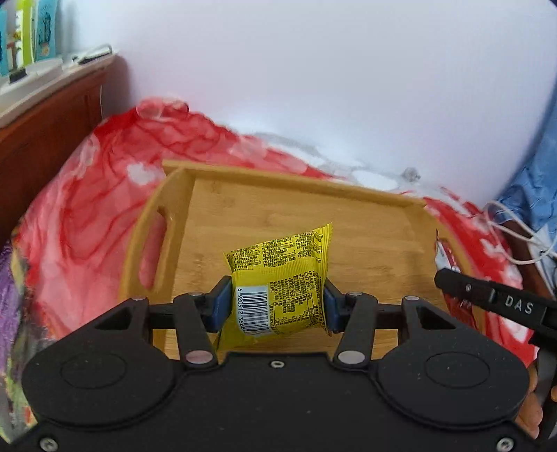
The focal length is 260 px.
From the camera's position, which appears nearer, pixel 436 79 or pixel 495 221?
pixel 436 79

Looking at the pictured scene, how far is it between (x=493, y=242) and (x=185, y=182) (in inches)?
23.47

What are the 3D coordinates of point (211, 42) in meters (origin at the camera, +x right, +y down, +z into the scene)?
(-0.116, -0.313, 0.371)

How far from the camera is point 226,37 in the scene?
1.191 ft

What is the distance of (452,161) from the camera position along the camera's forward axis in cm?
48.2

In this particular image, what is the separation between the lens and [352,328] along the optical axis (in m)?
0.076

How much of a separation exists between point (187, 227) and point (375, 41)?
41.7cm

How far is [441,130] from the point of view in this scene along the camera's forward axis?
438mm

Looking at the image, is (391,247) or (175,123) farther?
(175,123)

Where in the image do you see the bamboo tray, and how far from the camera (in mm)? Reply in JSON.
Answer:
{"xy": [366, 223], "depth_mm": 312}

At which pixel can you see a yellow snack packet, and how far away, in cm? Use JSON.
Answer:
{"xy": [279, 278], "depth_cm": 13.2}

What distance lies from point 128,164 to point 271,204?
0.204 m

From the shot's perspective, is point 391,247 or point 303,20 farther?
point 303,20

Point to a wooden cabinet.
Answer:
(45, 129)

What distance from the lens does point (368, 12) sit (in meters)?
0.307

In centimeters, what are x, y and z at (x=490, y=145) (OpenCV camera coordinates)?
(49.6, -17.2, 43.1)

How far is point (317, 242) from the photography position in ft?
0.458

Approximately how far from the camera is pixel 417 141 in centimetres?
46.6

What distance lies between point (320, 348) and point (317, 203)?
183 mm

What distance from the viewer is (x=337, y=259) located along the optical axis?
262mm
